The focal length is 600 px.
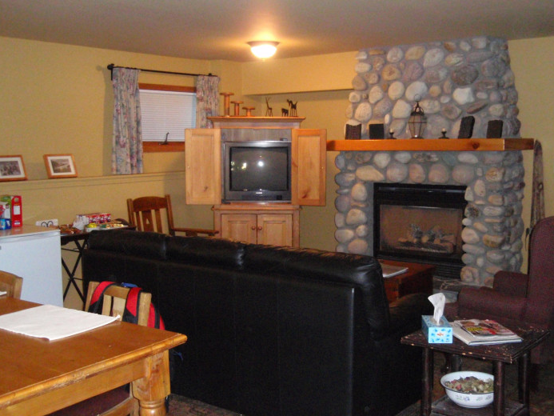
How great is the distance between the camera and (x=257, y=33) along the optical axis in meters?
5.05

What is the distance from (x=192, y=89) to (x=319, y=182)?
183cm

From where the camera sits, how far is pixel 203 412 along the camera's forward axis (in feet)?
10.8

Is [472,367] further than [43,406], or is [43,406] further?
[472,367]

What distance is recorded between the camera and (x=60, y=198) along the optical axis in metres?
5.33

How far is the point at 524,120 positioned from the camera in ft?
17.9

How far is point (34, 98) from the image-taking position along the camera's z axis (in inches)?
209

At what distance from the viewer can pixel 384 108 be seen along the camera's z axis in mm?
5882

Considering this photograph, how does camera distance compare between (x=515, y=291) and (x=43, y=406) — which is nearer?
(x=43, y=406)

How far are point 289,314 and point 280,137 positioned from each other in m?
3.71

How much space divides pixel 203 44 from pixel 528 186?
3257 millimetres

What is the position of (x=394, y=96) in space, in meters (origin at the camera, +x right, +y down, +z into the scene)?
(1.13, -1.07, 5.80)

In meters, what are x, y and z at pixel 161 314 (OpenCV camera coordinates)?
(-0.63, 0.58, 3.32)

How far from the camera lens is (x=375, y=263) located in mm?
2716

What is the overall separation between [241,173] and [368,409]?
373 centimetres

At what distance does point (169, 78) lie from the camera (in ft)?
21.1

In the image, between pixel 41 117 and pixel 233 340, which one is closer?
pixel 233 340

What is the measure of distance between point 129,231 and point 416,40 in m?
3.28

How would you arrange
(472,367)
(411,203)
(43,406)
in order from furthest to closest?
1. (411,203)
2. (472,367)
3. (43,406)

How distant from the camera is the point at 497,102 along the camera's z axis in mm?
5234

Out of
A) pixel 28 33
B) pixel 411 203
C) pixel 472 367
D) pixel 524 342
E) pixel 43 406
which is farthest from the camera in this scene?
pixel 411 203

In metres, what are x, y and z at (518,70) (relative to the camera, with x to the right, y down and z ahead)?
(2.18, -1.25, 5.43)

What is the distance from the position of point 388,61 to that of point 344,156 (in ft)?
3.40
